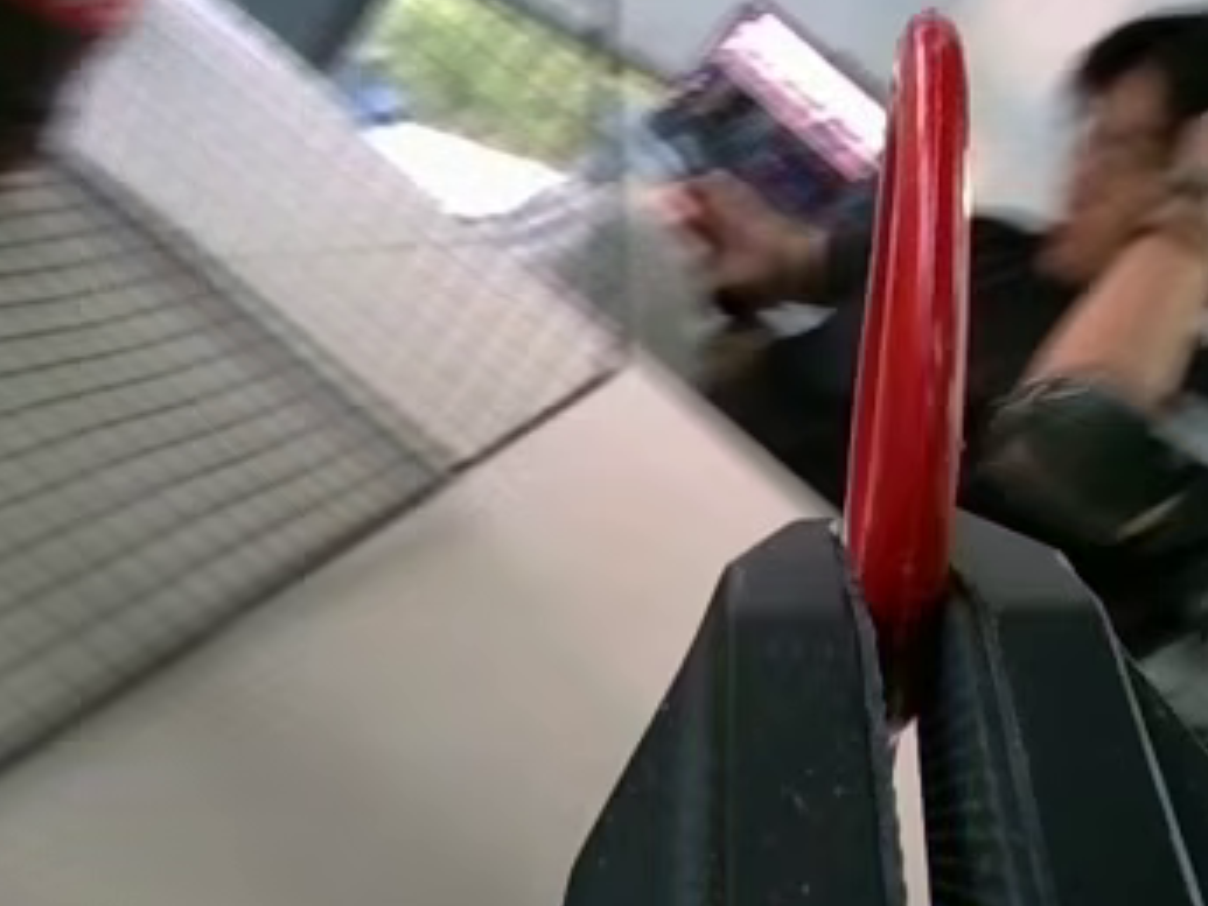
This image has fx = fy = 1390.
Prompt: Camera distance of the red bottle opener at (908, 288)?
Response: It's about 8.4 cm away.

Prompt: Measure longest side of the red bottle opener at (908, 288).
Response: Around 4.5 cm long.

